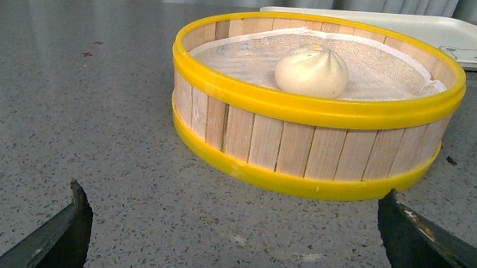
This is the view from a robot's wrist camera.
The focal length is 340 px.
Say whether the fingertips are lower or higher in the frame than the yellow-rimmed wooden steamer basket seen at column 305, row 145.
lower
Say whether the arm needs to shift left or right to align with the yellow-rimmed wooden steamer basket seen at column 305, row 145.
right
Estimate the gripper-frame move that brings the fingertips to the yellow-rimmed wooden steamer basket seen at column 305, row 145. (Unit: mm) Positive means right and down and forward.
(52, 34, 93)
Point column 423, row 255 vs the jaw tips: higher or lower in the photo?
lower
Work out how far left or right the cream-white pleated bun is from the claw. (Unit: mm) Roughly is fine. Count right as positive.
77
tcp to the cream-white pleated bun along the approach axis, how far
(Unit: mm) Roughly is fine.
175
